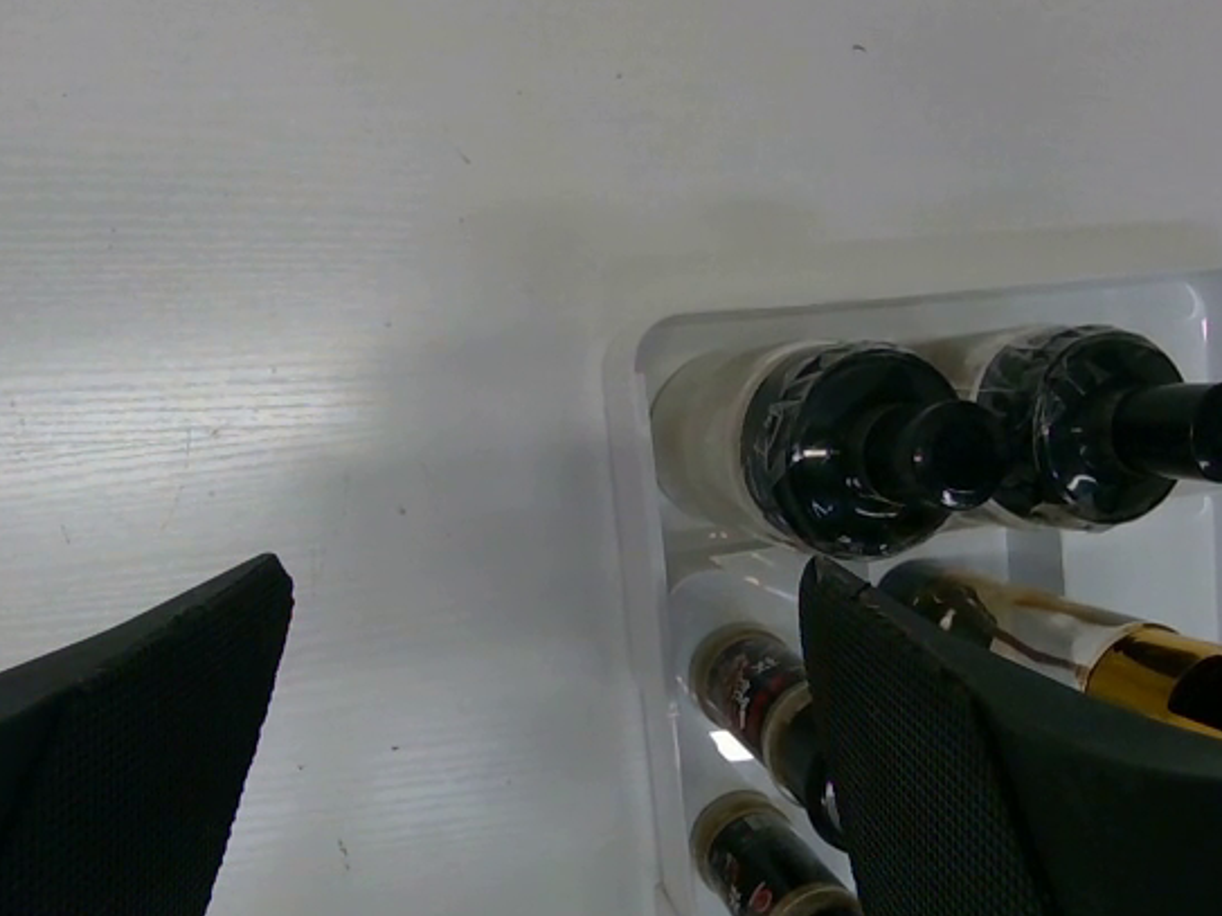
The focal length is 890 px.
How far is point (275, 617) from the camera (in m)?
0.14
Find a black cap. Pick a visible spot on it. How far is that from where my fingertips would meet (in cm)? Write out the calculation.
Where the fingertips would meet: pixel (537, 569), depth: about 14.9 cm
Black cap: pixel (1191, 428), depth: about 20.9 cm
Ahead = object depth - fingertip depth = 20.9 - 14.9 = 6.0 cm
Right of the fingertips: about 15.4 cm
Down from the fingertips: about -2.6 cm
Distance = sqrt(ahead^2 + right^2 + down^2) = sqrt(6.0^2 + 15.4^2 + (-2.6)^2) = 16.7 cm
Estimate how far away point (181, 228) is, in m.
0.29
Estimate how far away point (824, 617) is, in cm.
12.9
